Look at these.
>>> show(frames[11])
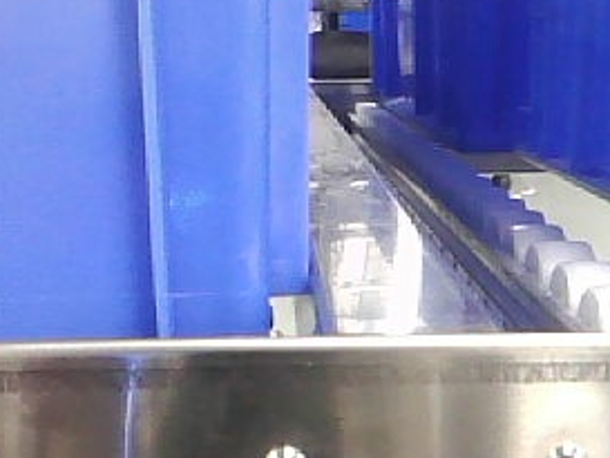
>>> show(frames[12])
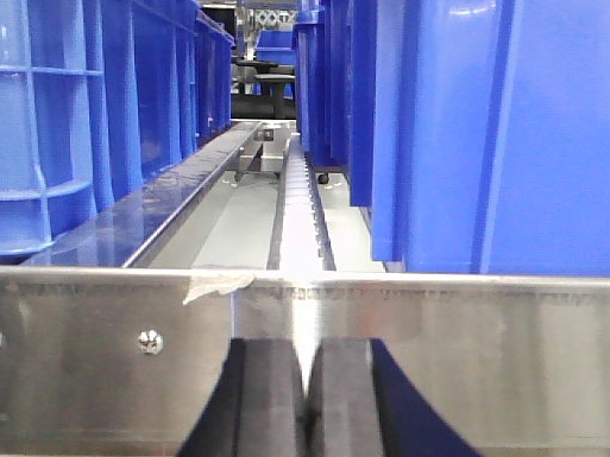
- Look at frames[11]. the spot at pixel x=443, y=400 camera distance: 24 centimetres
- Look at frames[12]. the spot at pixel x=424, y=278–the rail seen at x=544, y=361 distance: 5 centimetres
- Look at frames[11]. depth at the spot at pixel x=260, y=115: 25 centimetres
